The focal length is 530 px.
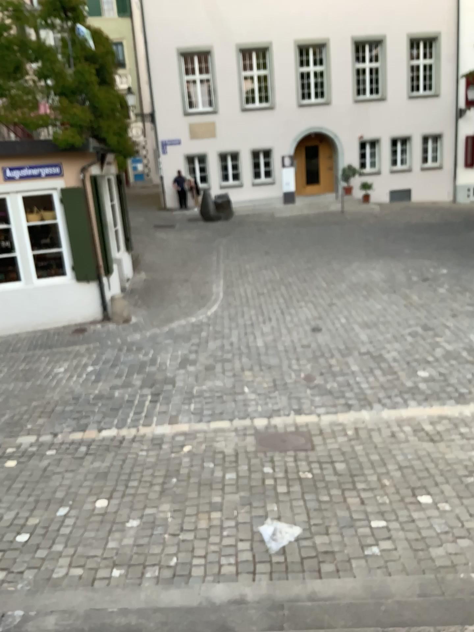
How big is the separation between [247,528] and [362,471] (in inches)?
46.9

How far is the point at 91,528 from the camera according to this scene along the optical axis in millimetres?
4102

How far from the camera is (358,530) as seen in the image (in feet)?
12.8

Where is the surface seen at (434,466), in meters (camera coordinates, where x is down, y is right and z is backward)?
(1.30, 1.67, -4.55)

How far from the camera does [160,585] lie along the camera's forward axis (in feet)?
11.1

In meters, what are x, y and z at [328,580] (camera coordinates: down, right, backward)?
(1.65, 0.56, -3.32)

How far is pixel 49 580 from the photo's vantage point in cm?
350

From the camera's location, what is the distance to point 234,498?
436 cm

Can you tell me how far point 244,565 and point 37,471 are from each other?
231 cm

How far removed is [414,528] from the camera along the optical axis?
12.7 ft

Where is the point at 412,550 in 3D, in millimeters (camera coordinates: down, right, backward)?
(1617, 1192, -3650)

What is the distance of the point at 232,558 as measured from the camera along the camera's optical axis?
367cm

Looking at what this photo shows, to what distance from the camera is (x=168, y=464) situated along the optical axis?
4883 millimetres

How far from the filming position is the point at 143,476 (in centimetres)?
474
